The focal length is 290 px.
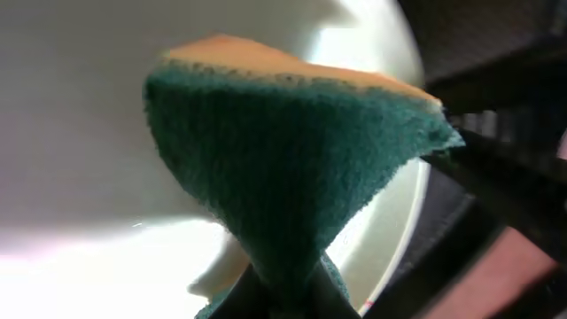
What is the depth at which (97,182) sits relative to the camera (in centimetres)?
8.4

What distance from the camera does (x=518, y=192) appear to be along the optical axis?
8.3cm

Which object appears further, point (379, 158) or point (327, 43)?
point (327, 43)

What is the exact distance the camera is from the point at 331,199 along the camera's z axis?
6.7 cm

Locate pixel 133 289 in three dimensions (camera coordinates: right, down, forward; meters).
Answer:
(-0.060, 0.051, 0.112)

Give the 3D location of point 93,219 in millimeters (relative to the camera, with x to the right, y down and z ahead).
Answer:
(-59, 18, 87)

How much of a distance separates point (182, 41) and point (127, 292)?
0.096 metres

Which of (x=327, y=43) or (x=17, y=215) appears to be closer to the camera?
(x=17, y=215)

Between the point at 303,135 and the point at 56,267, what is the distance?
3.51 inches

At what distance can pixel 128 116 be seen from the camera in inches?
3.43

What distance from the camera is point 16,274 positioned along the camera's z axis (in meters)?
0.090

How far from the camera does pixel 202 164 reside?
6.7 cm

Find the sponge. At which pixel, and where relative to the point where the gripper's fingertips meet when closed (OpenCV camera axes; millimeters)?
(293,159), offset (3, -34, -33)

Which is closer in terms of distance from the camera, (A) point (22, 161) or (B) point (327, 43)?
(A) point (22, 161)

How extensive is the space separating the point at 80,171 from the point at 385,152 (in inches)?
3.27

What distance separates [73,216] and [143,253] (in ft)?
0.096

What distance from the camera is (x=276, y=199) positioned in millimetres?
66

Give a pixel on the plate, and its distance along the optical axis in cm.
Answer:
(71,133), 7.9 cm

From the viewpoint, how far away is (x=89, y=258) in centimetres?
9.2
